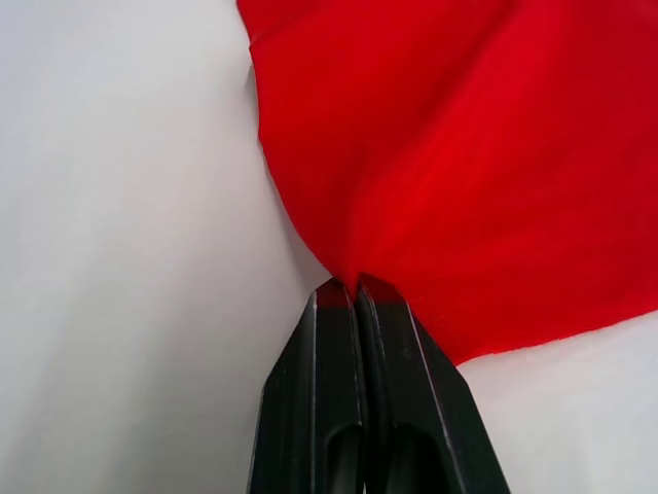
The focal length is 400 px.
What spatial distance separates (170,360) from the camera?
10.4 cm

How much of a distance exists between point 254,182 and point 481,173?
7.3 cm

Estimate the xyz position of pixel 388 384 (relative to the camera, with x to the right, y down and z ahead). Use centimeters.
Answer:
(0.9, 2.1, 6.0)

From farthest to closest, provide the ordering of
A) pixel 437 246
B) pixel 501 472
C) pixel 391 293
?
pixel 437 246 > pixel 391 293 > pixel 501 472

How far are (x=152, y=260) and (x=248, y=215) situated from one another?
1.24 inches

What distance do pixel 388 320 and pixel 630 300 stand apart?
76 millimetres

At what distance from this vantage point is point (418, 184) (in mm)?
115

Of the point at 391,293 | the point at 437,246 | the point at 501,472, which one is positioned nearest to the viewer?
the point at 501,472

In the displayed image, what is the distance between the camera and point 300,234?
0.118 meters

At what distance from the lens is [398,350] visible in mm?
65

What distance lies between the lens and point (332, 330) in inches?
2.67

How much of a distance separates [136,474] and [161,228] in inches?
2.68

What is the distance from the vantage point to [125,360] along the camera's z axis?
0.105 m

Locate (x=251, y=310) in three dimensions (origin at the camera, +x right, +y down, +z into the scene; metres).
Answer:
(-0.021, 0.018, 0.110)

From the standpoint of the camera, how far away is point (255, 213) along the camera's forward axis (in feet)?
0.418

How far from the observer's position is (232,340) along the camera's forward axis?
0.106 meters

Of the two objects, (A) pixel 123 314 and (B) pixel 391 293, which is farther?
(A) pixel 123 314

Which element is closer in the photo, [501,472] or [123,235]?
[501,472]

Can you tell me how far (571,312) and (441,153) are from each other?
2.22 inches

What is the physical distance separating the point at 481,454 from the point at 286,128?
111mm

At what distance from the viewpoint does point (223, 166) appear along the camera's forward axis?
0.457ft

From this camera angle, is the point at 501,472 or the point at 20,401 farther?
the point at 20,401

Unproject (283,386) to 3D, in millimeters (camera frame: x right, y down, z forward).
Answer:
(-7, 22, 61)
